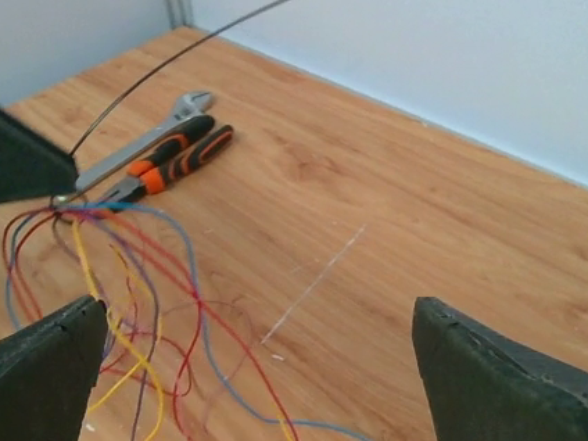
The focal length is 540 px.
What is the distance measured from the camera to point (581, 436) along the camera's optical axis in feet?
0.240

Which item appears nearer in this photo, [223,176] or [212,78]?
[223,176]

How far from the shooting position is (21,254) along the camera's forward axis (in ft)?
1.736

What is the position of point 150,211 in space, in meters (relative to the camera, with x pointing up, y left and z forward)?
(0.010, 0.154, 0.569)

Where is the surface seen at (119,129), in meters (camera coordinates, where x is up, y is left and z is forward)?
(0.118, 0.226, 0.691)

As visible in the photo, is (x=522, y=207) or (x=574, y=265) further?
(x=522, y=207)

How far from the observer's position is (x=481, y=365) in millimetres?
105

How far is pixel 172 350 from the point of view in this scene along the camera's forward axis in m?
0.439

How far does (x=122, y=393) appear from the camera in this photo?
0.411 m

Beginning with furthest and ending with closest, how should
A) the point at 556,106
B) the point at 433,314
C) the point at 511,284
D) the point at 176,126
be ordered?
the point at 176,126 > the point at 556,106 > the point at 511,284 > the point at 433,314

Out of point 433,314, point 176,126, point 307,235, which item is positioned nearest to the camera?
point 433,314

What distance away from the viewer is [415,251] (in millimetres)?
509

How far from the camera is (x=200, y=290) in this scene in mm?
485

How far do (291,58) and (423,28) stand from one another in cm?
23.6

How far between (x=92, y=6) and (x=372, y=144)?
50.5 cm

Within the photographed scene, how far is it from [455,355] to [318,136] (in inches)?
21.62

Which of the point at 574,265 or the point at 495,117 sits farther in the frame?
the point at 495,117

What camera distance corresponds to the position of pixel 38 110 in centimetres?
74.0

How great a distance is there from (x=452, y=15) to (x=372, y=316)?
0.346m

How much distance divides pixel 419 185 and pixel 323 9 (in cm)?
29.0

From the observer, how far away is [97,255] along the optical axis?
523 millimetres

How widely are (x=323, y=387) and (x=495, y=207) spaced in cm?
26.6

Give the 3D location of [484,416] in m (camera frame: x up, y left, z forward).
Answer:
(-0.038, -0.036, 0.104)
